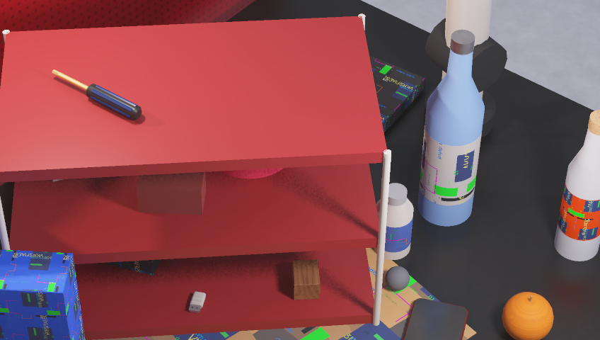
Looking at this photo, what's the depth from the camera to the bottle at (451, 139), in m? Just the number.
1.89
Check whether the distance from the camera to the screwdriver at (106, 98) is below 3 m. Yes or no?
Yes.
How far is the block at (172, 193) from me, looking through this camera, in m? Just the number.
1.76
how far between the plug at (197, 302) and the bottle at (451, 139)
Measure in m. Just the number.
0.39
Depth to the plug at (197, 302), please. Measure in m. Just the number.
1.86
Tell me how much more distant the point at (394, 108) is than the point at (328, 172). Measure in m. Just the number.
0.30
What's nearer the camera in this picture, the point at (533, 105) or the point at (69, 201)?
point at (69, 201)
